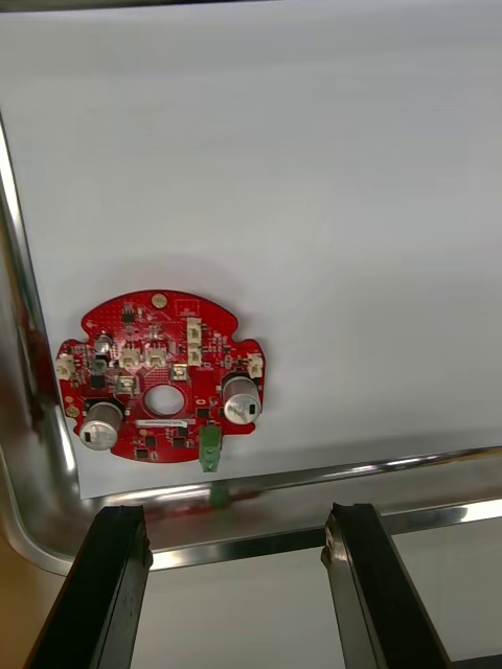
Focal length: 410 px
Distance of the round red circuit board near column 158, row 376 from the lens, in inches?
7.2 inches
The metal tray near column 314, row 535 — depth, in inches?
7.4 inches
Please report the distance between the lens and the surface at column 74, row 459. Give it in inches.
7.7 inches
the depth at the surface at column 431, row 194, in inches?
7.3 inches
